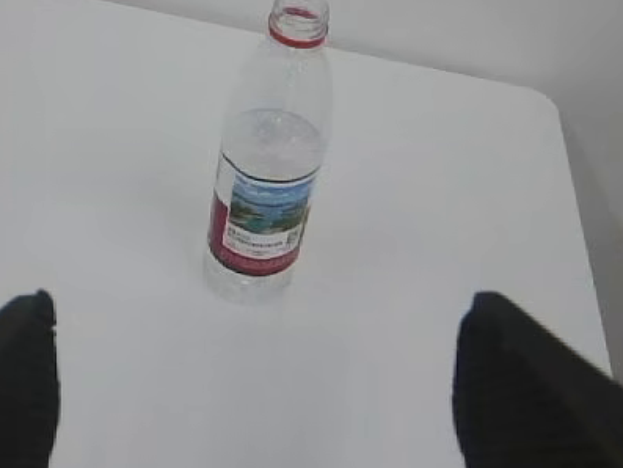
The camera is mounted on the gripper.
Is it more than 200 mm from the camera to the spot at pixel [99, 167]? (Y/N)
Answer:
Y
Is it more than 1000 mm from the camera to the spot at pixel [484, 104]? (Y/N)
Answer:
N
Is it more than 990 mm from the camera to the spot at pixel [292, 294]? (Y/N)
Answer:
N
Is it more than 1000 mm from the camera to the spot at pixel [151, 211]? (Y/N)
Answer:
N
